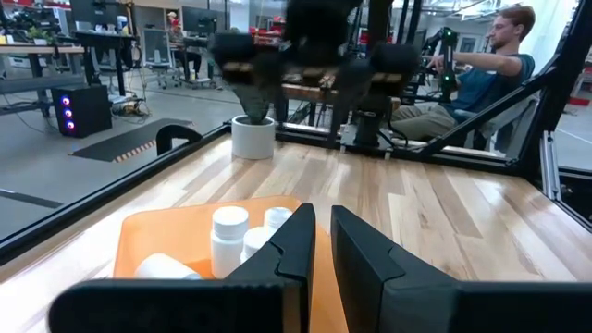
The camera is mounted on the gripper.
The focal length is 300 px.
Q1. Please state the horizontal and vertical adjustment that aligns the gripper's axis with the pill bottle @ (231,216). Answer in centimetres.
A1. left 7.3 centimetres, then down 8.3 centimetres

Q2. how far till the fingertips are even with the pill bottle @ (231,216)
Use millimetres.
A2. 154 millimetres

